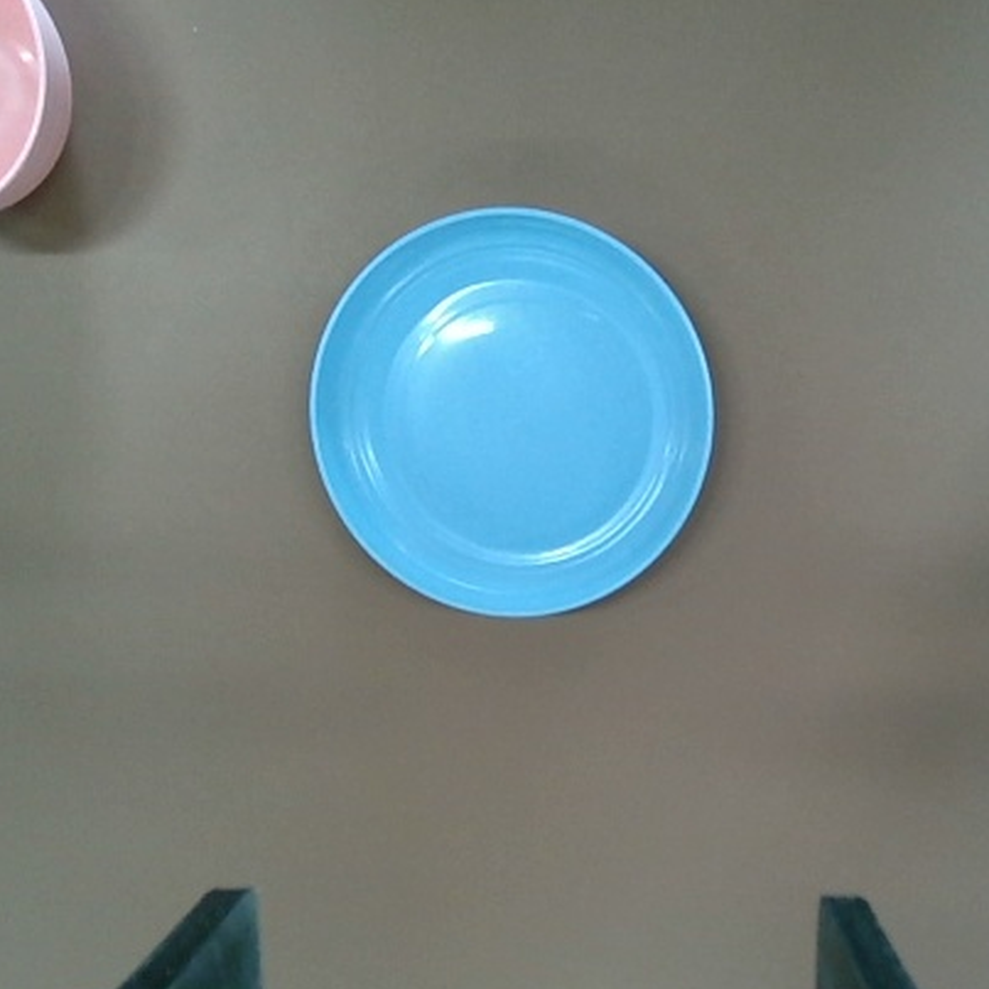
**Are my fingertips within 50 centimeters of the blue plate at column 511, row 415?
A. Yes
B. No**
A

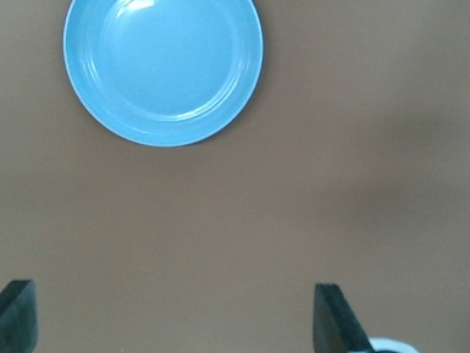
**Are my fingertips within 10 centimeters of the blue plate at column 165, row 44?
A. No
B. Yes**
A

